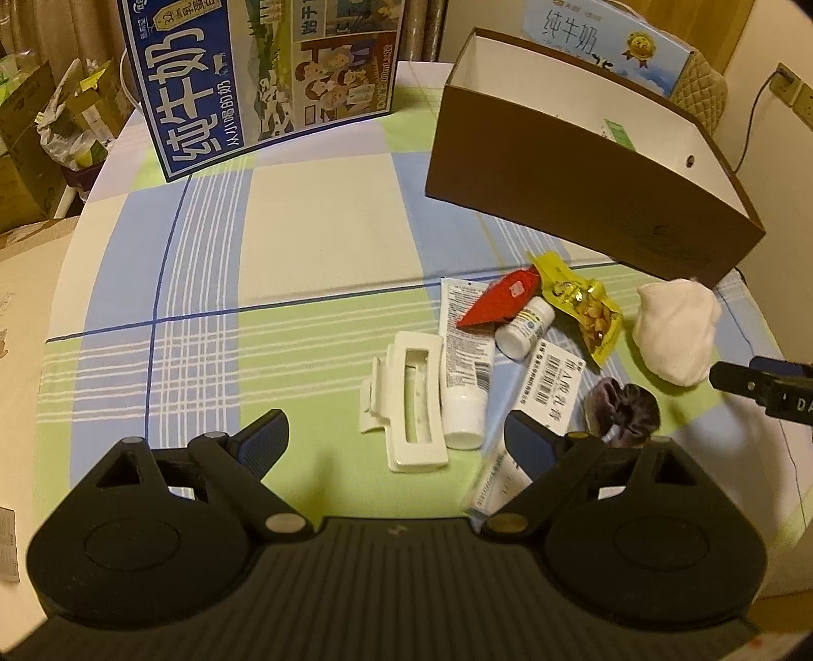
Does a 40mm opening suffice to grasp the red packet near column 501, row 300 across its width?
Yes.
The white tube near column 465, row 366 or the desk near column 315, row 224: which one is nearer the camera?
Should be the white tube.
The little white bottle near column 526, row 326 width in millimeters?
Approximately 23mm.
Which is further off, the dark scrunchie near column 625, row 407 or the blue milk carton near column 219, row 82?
The blue milk carton, I'd say.
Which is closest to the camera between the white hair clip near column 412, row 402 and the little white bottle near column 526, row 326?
The closer one is the white hair clip.
